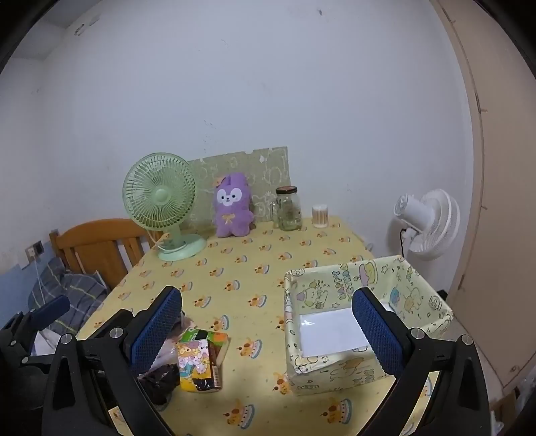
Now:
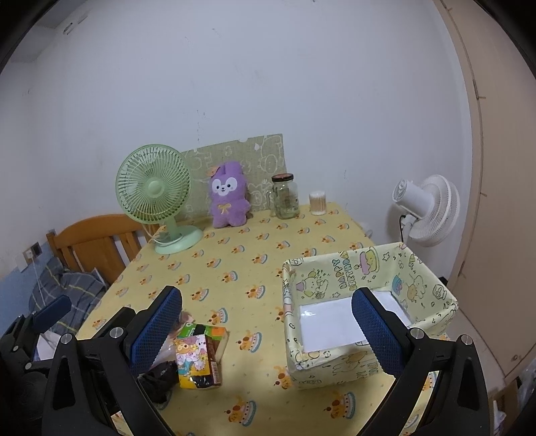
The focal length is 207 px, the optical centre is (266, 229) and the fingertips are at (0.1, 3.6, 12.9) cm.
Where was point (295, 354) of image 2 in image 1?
[295, 358]
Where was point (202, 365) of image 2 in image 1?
[204, 368]
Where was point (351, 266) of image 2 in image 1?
[351, 278]
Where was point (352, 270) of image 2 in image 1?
[352, 281]
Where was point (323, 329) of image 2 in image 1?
[322, 336]
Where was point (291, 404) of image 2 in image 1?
[289, 409]
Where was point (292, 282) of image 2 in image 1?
[294, 292]
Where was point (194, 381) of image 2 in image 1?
[195, 384]
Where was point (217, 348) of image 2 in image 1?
[218, 353]
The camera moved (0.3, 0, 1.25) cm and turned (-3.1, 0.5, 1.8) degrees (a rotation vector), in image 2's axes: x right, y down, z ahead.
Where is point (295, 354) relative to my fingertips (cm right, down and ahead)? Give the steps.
Same point in image 1: (295, 358)
Lens distortion: too large to triangulate
Depth by eye ≈ 15.0 cm
Right of the camera ≈ 2.5 cm
Down from the camera ≈ 10.5 cm
From the fingertips = (right, down, depth) − fingertips = (2.5, 10.5, 15.0) − (0.1, 3.6, 12.9) = (2.4, 6.9, 2.1) cm
Is that point where the fingertips would close? no
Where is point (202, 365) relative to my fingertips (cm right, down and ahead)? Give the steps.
Same point in image 1: (204, 368)
Lens distortion: too large to triangulate
Depth by eye ≈ 20.7 cm
Right of the camera ≈ -7.8 cm
Down from the camera ≈ 16.7 cm
From the fingertips = (right, down, depth) − fingertips = (-7.8, 16.7, 20.7) − (0.1, 3.6, 12.9) = (-7.9, 13.1, 7.8) cm
Is that point where the fingertips would close? no
